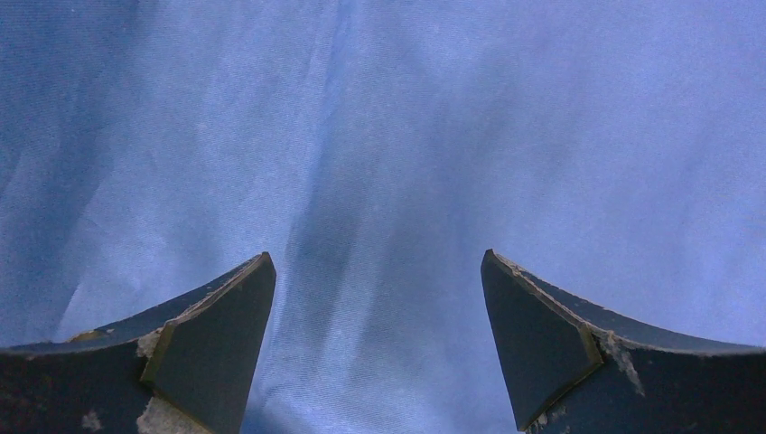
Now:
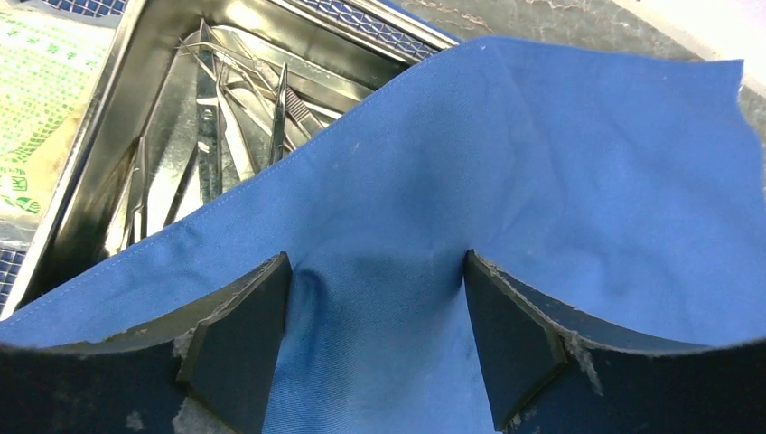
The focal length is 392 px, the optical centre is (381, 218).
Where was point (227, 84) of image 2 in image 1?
out of view
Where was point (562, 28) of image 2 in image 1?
out of view
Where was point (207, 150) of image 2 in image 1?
out of view
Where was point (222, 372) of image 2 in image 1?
on the gripper
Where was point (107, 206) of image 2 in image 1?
out of view
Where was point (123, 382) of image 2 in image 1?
on the gripper
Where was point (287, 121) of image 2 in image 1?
out of view
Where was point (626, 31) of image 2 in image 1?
out of view
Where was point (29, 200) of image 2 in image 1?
out of view
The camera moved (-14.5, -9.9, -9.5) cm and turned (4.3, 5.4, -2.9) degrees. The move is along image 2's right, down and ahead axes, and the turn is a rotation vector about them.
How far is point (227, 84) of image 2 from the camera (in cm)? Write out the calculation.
Match in image 1: out of view, so can't triangulate
Depth ≈ 21.2 cm
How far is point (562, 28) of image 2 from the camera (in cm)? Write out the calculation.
Match in image 1: out of view, so can't triangulate
Depth ≈ 26.9 cm
